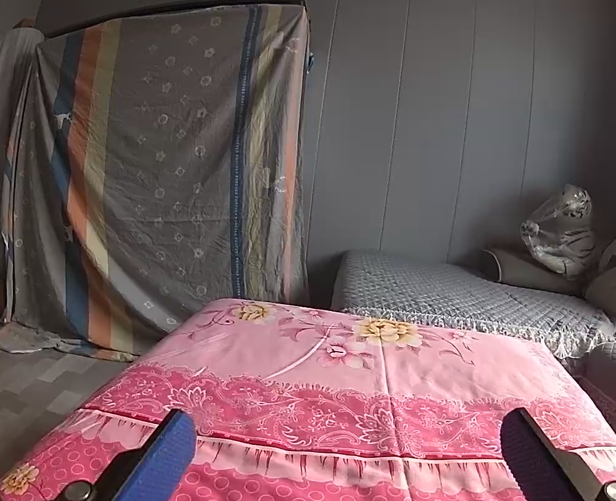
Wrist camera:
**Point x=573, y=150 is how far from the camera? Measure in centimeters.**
Roughly 187.2 cm from the viewpoint.

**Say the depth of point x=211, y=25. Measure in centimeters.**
142.6 cm from the camera.

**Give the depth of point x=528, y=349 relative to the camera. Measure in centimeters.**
Point x=528, y=349 sits about 62.0 cm away.

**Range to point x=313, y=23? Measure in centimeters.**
187.5 cm, roughly.

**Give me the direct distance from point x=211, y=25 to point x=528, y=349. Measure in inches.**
Best guess: 65.8 in.

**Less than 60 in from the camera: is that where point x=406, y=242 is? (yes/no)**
no

